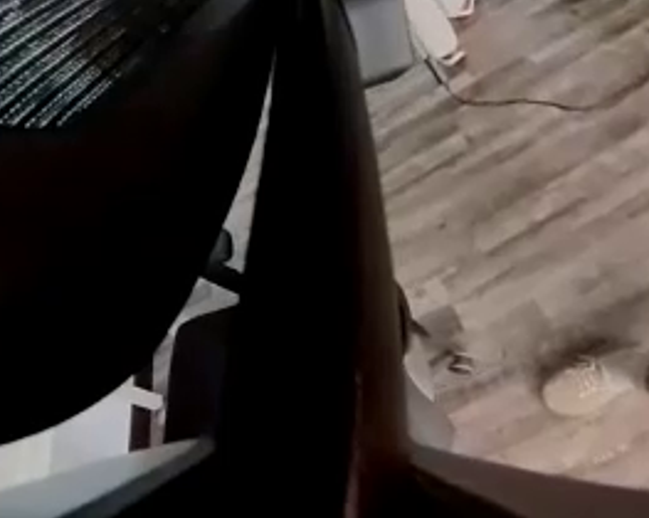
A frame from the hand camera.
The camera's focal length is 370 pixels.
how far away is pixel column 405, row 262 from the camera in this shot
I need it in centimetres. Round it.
121 cm.
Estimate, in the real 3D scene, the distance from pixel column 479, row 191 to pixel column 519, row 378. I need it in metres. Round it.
0.60 m.
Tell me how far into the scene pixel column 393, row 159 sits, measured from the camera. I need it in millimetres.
1457 mm.
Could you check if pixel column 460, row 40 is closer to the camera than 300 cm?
Yes.
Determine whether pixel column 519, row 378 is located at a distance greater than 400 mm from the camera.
Yes.
